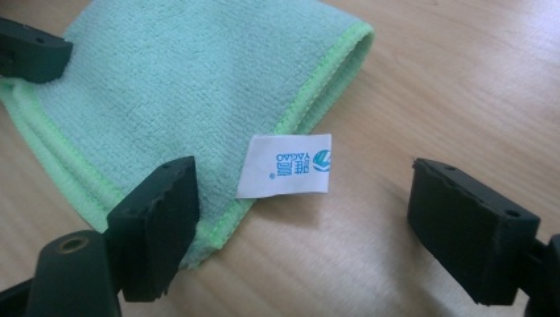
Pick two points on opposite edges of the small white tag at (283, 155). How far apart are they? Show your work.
Actual size ≈ 2.1 cm
Edge pixels: (283, 135), (283, 193)
Size in pixels = 193 - 135 = 58 px
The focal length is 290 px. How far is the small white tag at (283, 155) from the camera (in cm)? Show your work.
Depth = focal length × actual size / size in pixels = 290 × 2.1 / 58 = 10.5 cm
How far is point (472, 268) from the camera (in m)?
0.065
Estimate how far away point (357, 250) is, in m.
0.098
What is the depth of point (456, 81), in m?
0.132
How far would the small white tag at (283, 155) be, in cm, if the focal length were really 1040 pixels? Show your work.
Depth = focal length × actual size / size in pixels = 1040 × 2.1 / 58 = 37.7 cm
